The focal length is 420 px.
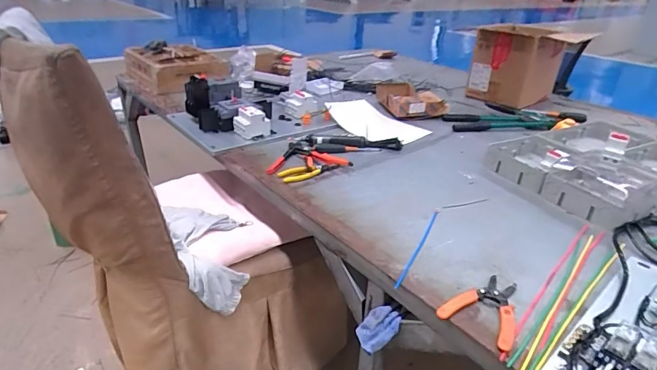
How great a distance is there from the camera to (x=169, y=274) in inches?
32.57

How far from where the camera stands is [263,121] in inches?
43.72

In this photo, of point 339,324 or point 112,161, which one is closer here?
point 112,161

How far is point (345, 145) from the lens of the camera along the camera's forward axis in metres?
1.107

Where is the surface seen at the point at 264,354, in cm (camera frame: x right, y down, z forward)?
(-17.7, 47.1, 115.8)

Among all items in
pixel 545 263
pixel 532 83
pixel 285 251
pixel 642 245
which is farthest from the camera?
pixel 532 83

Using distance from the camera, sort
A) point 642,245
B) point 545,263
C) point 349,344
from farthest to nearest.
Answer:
point 349,344 > point 642,245 > point 545,263

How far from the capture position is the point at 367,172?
101.2 centimetres

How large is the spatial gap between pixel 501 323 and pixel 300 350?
0.692 metres

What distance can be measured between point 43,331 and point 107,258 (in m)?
0.799

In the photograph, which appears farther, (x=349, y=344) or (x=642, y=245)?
(x=349, y=344)

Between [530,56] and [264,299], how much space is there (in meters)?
1.250

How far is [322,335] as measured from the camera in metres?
1.194

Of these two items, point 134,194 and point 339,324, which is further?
point 339,324

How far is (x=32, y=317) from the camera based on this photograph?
1.355 meters

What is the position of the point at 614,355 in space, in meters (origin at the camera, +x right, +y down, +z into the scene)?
(0.351, 0.210, 0.511)

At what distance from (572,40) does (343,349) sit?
4.449 feet

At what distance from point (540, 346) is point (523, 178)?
52.5 cm

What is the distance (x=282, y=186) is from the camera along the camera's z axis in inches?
37.00

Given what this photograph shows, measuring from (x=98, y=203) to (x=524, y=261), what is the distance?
2.385 ft

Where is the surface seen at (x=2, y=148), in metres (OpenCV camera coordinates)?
(-1.710, -0.193, 2.183)

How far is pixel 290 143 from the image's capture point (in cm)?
111.2

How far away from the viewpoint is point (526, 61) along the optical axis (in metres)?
1.509
